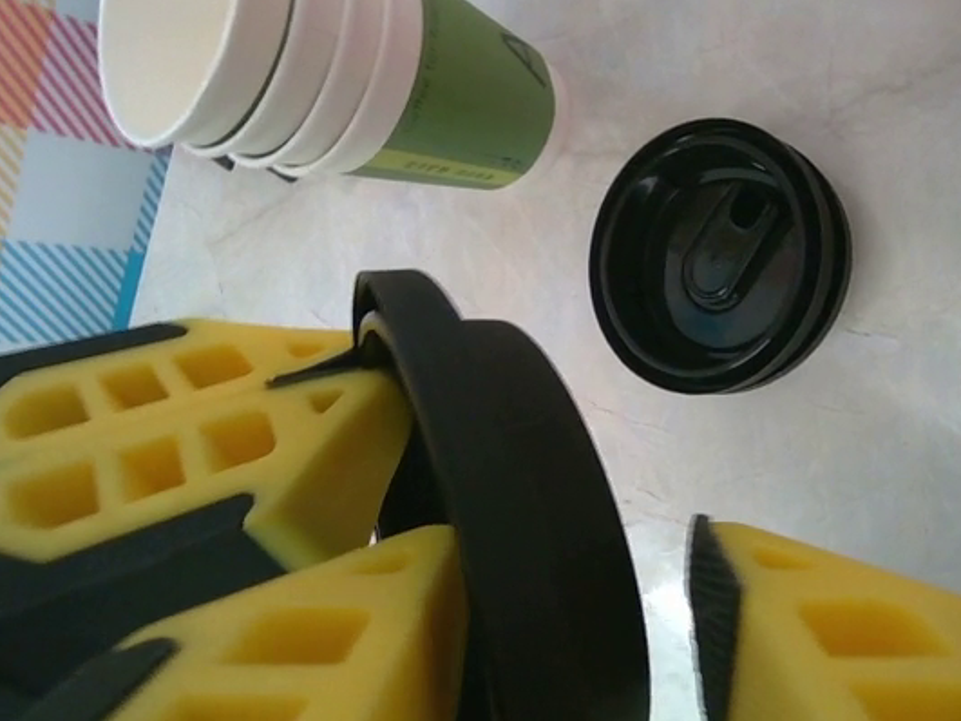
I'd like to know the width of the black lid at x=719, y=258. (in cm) 9.1 cm.
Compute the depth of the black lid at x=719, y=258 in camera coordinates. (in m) 0.243 m.
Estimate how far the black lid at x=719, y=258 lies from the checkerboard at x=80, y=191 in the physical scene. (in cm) 54.4 cm.
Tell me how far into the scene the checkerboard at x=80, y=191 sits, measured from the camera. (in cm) 55.8 cm.
